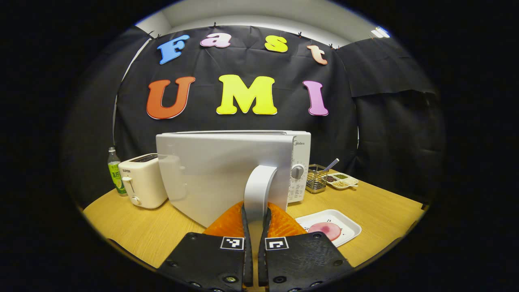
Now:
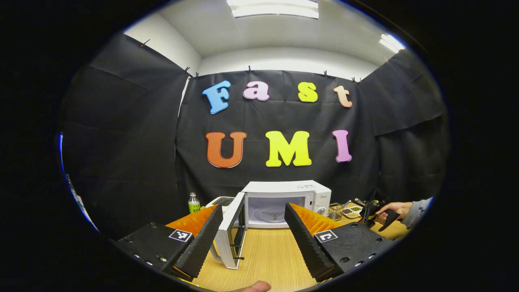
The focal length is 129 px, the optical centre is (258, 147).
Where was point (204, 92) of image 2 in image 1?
[159, 47]
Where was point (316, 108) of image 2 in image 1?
[284, 59]
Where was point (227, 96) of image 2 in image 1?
[182, 47]
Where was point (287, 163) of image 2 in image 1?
[244, 110]
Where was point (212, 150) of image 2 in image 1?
[152, 100]
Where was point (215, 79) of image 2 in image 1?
[174, 36]
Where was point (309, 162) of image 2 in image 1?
[273, 111]
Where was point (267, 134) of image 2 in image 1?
[221, 78]
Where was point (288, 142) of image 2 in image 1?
[247, 86]
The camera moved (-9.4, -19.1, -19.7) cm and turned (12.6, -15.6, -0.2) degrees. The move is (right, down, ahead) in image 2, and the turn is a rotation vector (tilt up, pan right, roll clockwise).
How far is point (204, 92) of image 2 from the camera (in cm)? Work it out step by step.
Match in image 1: (159, 47)
Lens distortion: too large to triangulate
Depth ≈ 100.8 cm
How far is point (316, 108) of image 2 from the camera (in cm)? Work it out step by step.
Match in image 1: (284, 59)
Lens distortion: too large to triangulate
Depth ≈ 96.4 cm
